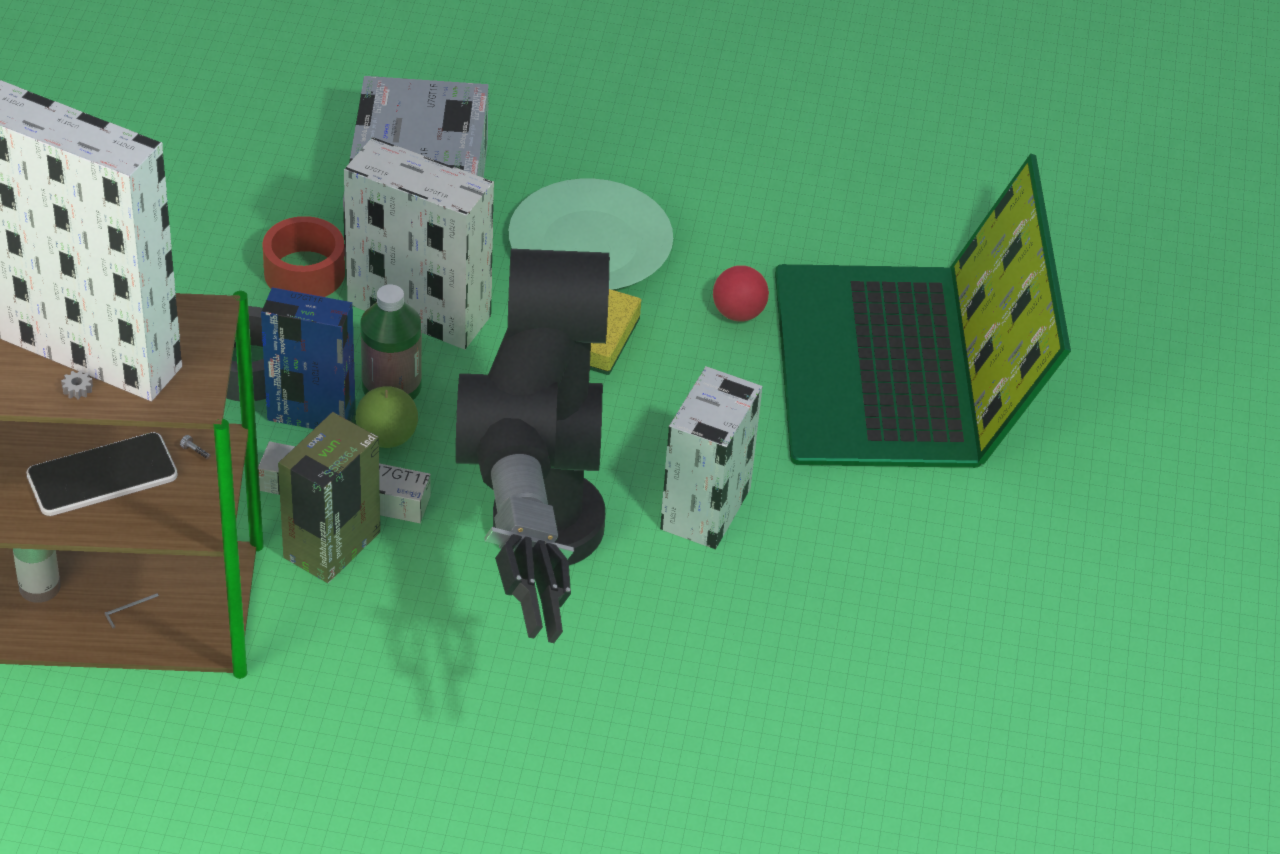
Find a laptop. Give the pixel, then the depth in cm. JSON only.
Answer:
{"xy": [924, 345], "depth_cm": 347.7}

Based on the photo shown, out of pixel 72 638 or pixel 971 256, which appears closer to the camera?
pixel 72 638

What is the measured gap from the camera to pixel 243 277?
351.6 cm

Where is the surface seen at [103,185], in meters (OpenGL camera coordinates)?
(-0.485, 0.218, -2.656)

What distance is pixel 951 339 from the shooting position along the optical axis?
348.8 centimetres

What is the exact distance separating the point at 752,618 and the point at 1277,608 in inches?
22.95

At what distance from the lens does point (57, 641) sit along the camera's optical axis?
3.111 m

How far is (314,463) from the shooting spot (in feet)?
10.187

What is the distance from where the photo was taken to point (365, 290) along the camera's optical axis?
3.461 meters

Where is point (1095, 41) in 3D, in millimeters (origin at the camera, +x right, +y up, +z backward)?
(606, 513, -3908)

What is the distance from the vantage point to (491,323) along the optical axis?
11.430 feet

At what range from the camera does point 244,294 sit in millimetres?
2950

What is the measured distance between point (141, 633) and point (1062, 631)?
99.4 cm

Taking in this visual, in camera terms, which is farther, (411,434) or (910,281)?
(910,281)

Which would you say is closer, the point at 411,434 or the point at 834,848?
the point at 834,848

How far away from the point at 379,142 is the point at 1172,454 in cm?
98.2

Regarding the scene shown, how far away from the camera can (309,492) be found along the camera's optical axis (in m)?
3.104

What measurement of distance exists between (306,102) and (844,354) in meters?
0.793
